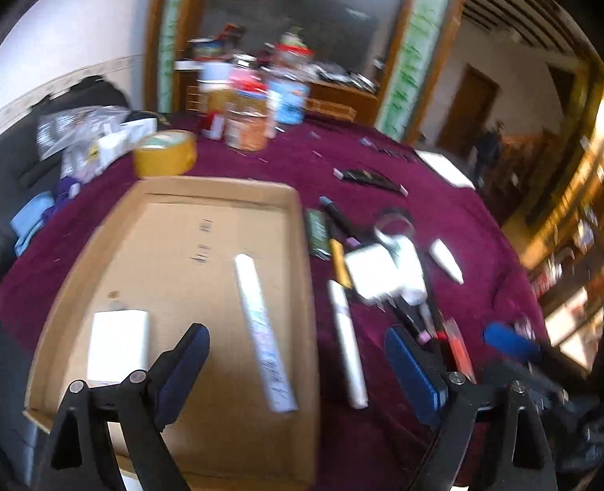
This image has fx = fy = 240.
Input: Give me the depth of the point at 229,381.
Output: Approximately 15.3cm.
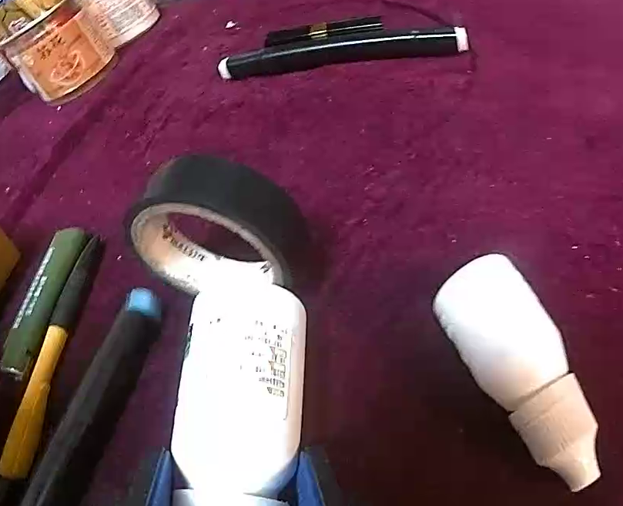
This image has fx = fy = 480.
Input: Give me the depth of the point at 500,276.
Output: Approximately 11.7cm.
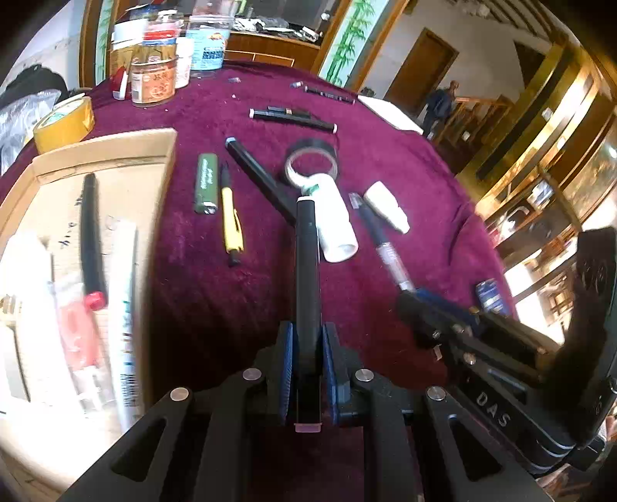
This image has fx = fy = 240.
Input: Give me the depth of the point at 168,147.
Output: Approximately 18.0cm.
